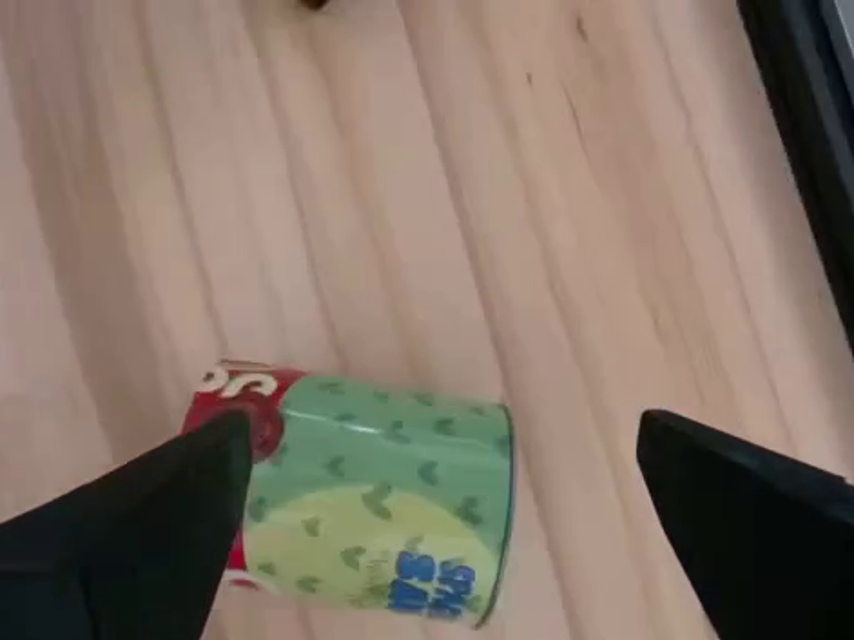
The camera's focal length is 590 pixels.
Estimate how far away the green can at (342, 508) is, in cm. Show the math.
Real size ≈ 5.6 cm
Edges: (327, 600), (364, 382)
Apparent size = √((364 − 327)² + (600 − 382)²) = 221 px
Depth = focal length × real size / apparent size = 590 × 5.6 / 221 = 15.0 cm
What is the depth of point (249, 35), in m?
0.220
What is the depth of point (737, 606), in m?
0.082
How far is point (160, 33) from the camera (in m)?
0.217
